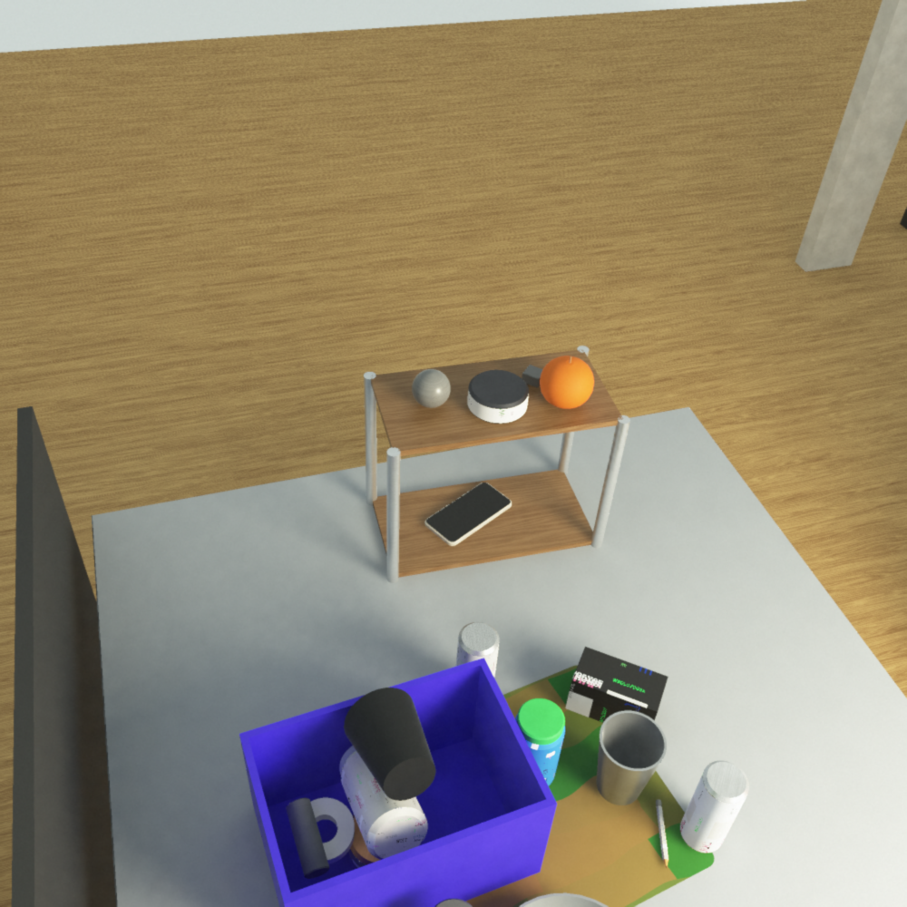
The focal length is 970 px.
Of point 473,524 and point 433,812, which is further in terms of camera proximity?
point 473,524

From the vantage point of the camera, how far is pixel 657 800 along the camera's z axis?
1226 millimetres

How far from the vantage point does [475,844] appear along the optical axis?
3.388 feet

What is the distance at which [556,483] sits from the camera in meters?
1.632

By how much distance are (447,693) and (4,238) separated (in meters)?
2.880

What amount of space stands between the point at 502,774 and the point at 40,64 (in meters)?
4.405

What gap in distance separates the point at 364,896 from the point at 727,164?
368.7 centimetres

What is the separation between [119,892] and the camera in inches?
44.08

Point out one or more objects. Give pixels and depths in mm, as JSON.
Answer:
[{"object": "can", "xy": [498, 396], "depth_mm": 1337}, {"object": "jar", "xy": [380, 812], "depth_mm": 1045}]

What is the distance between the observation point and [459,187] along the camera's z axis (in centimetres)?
379.6

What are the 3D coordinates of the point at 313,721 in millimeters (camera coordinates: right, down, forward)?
(-161, 308, 1110)

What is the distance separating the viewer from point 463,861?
3.441ft

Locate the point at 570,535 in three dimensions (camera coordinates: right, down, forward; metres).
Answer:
(0.188, 0.132, 1.548)

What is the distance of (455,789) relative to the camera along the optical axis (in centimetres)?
122.7

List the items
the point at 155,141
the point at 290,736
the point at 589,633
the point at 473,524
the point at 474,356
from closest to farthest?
the point at 290,736, the point at 589,633, the point at 473,524, the point at 474,356, the point at 155,141

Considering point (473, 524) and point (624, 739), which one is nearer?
point (624, 739)

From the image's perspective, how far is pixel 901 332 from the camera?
10.532 feet

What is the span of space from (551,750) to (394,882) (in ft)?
0.823
